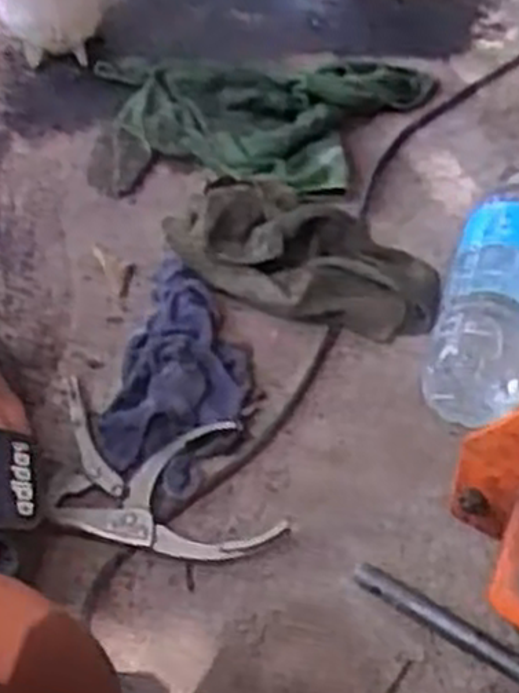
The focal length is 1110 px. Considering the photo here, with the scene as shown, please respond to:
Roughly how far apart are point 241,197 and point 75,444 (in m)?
0.259

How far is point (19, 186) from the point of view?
1.059 meters

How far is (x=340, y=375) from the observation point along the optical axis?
2.907 feet

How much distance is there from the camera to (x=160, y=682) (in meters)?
0.709

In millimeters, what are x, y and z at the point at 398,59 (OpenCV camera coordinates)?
(144, -288, 1169)

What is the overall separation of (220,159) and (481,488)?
0.471 metres

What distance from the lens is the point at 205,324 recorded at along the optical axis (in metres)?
0.906

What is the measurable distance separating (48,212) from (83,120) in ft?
0.412

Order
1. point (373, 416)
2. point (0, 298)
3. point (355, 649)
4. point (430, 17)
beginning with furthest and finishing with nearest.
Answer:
point (430, 17) > point (0, 298) > point (373, 416) > point (355, 649)

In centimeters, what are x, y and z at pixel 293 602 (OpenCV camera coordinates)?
(2.3, 17.6, 74.5)

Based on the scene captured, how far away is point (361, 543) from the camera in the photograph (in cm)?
76.8

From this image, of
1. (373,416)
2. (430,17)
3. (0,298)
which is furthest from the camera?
(430,17)

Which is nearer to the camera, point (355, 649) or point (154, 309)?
point (355, 649)

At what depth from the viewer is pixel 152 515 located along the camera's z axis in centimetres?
78.0

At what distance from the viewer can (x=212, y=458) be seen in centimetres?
81.7

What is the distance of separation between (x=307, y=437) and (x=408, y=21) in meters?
0.559

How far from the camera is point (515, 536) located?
66.6cm

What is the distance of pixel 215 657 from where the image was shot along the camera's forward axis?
2.352ft

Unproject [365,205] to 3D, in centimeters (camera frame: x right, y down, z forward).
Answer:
(9.7, -12.4, 101.8)

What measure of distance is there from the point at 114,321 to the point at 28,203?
182 millimetres

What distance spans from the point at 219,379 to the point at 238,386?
1.6 cm

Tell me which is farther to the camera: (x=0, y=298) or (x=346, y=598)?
(x=0, y=298)
